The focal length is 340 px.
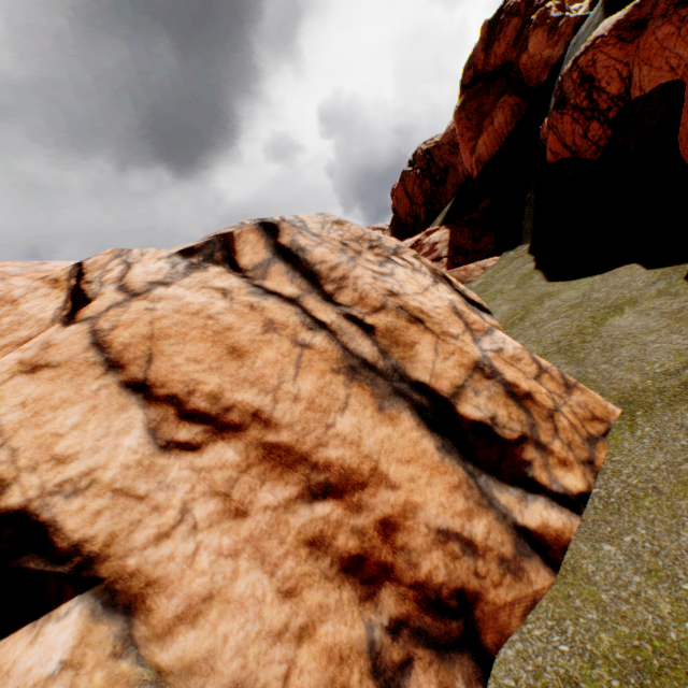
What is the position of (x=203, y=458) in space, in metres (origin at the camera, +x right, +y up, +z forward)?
(-1.69, -1.38, 4.13)

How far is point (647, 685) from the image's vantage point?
335 cm

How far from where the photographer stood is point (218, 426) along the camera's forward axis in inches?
175

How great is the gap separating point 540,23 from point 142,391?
108 feet

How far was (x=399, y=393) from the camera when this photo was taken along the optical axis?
5.39m

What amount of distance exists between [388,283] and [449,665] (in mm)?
5708

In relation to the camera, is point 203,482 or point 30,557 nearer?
point 30,557

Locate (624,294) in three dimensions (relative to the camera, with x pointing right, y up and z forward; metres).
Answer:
(7.84, 1.40, 9.63)

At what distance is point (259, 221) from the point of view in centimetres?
694

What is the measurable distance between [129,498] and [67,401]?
1.39 m

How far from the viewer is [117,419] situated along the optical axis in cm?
402

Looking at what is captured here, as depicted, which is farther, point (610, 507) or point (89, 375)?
point (610, 507)

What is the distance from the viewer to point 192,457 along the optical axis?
4090mm

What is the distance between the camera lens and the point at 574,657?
12.3ft

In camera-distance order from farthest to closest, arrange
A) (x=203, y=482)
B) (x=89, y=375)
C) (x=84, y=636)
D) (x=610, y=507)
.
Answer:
(x=610, y=507), (x=89, y=375), (x=203, y=482), (x=84, y=636)

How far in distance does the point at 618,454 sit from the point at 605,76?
16.3 metres

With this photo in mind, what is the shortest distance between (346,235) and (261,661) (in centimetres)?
906

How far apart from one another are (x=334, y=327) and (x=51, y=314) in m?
4.59

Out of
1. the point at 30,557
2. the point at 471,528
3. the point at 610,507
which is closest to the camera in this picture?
the point at 30,557

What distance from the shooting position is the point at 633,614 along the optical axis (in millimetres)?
3834

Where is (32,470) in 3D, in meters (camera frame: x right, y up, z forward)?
(-3.14, -1.27, 3.47)

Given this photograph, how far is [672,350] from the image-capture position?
6793 mm
